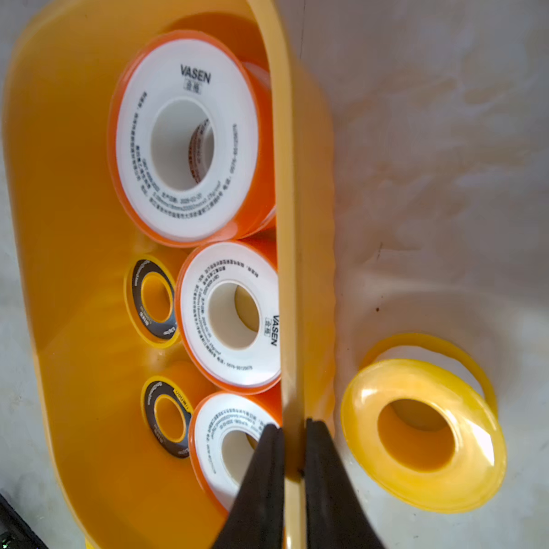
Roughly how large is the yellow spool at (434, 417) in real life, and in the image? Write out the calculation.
True span ≈ 6.1 cm
Opposite edges: (390, 493), (470, 357)
Span in the image = √((470 − 390)² + (493 − 357)²) = 158 px
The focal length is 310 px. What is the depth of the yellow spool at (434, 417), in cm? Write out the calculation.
Distance = focal length × true span ÷ span in the image = 310 × 6.1 ÷ 158 = 12.0 cm
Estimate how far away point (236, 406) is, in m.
0.15
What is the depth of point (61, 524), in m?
0.35
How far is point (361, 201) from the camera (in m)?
0.14
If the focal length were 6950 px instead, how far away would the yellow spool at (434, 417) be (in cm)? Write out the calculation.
Distance = focal length × true span ÷ span in the image = 6950 × 6.1 ÷ 158 = 268.3 cm
